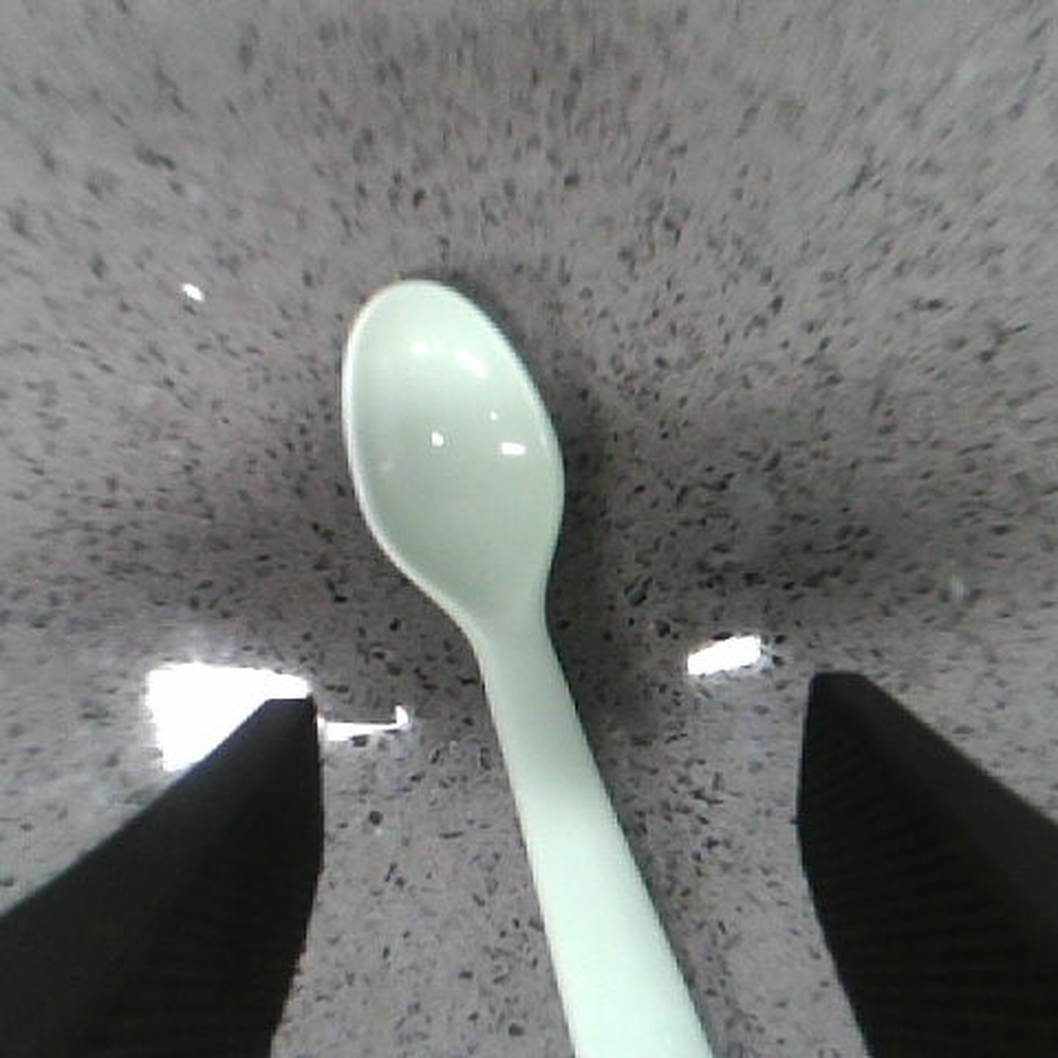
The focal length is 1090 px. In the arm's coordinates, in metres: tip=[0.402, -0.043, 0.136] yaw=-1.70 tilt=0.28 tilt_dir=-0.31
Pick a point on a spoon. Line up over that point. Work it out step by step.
Spoon: at (461, 472)
Where the gripper would land: (531, 631)
Gap right in the picture ≈ -0.011 m
Gap up in the picture ≈ 0.026 m
Picture right, in the arm's axes = (cos(yaw), sin(yaw)) = (cos(-1.70), sin(-1.70)) = (-0.129, -0.992)
Picture up, in the arm's axes = (-sin(yaw), cos(yaw)) = (0.992, -0.129)
Move = gap right × picture right + gap up × picture up = -0.011 × (-0.129, -0.992) + 0.026 × (0.992, -0.129) = (0.027, 0.008) m
New position = tip + move = (0.402, -0.043) + (0.027, 0.008) = (0.429, -0.035) m
Length of the move = √(0.027² + 0.008²) = 0.028 m
Lined up already (within 0.02 m)? 0.028 ≥ 0.02, so no
